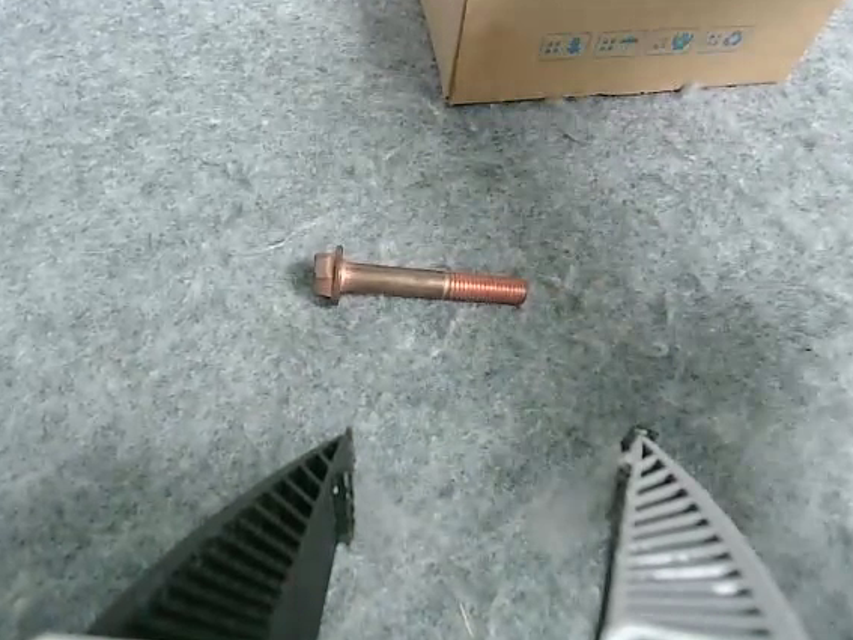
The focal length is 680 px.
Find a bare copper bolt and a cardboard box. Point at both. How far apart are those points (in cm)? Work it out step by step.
Bare copper bolt: at (417, 280), depth ≈ 23.6 cm
Cardboard box: at (637, 44), depth ≈ 27.0 cm
Difference across the image ≈ 13.0 cm
Depth difference = 27.0 - 23.6 = 3.4 cm
Total distance = √(difference across the image² + depth difference²) = √(13.0² + 3.4²) = 13.4 cm
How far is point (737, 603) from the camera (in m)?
0.084
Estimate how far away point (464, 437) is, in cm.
21.8
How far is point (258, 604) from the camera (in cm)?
9.1
